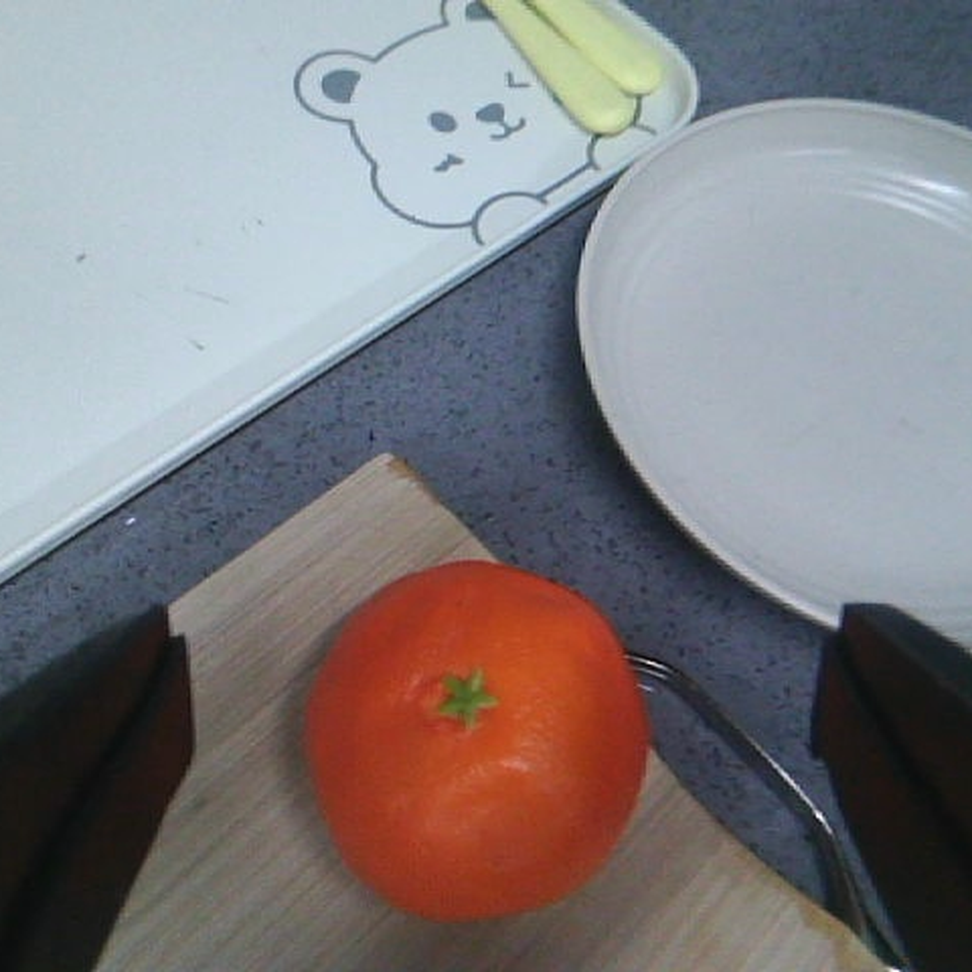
Cropping away the half of the image without the part of the wooden cutting board seen at (246, 885), which half would be kept, right or left?
Left

Suppose the wooden cutting board seen at (246, 885) moved straight down the image without any sideways drift. Would it end up in the left half of the frame?
Yes

